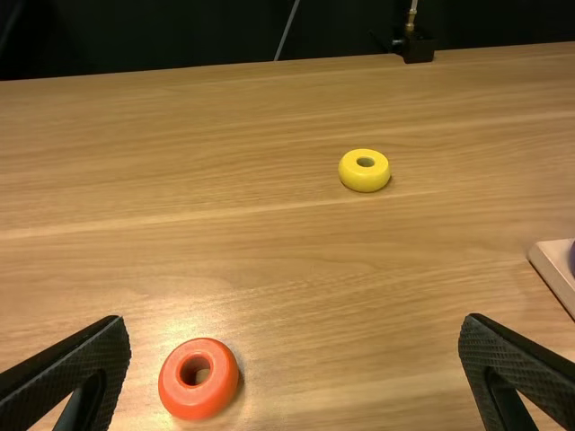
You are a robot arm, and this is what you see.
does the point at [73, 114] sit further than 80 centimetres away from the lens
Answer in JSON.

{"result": false}

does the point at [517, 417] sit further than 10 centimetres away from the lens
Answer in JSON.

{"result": false}

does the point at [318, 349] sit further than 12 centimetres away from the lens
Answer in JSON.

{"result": true}

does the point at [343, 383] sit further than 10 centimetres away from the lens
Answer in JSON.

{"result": true}

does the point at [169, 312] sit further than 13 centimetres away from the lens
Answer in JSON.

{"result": true}

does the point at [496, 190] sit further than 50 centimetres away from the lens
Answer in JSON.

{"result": false}

